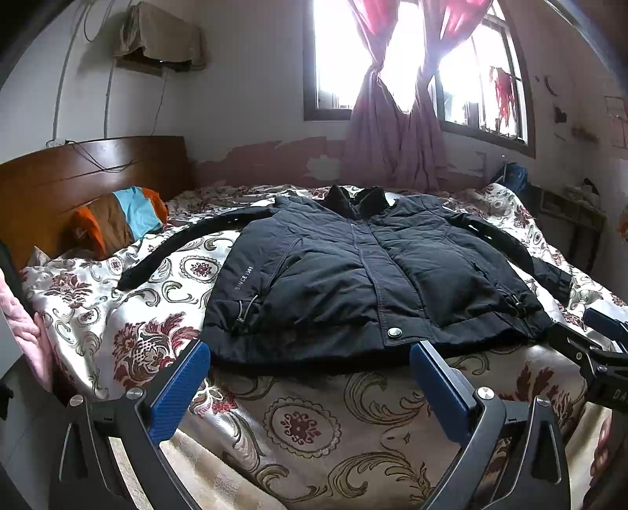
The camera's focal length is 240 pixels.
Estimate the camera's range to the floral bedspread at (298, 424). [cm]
Around 21.1cm.
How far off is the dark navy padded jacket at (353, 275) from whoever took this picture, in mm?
Somewhere near 318mm.
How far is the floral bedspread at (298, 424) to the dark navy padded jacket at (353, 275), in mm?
Best guess: 197mm.
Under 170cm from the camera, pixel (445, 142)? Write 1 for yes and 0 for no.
1
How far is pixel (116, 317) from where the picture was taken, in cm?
Roughly 27.7cm.
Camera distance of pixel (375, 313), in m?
About 0.259m.
